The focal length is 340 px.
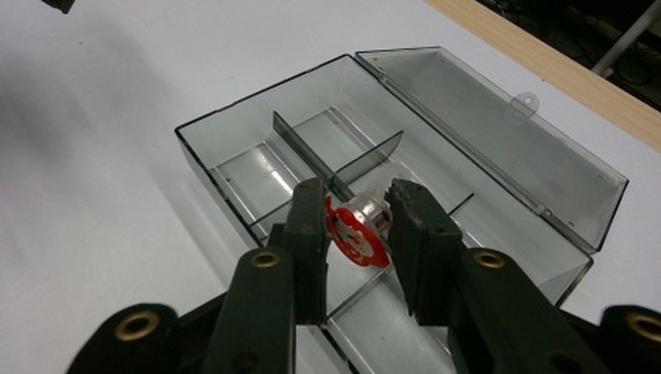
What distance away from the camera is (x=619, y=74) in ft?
4.74

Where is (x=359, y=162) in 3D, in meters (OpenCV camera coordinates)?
(0.018, -0.014, 0.207)

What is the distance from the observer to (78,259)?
179mm

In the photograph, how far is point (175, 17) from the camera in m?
0.30

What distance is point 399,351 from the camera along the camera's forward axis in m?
0.17

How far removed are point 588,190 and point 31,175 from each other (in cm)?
36.7

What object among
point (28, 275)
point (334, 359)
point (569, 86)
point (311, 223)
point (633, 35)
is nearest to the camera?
point (311, 223)

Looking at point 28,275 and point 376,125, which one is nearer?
point 28,275

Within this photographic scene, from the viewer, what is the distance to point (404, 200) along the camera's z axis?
9.1cm

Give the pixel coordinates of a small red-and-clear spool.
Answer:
[354, 232]

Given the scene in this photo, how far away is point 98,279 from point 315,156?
5.22 inches

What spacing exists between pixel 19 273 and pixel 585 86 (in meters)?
0.48

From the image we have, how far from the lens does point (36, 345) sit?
0.515ft

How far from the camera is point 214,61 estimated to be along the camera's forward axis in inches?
10.78

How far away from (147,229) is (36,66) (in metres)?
0.17

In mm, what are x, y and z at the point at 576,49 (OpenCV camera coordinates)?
(1090, -608, 1489)

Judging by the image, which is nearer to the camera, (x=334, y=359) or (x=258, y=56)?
(x=334, y=359)

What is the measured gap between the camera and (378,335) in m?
0.17
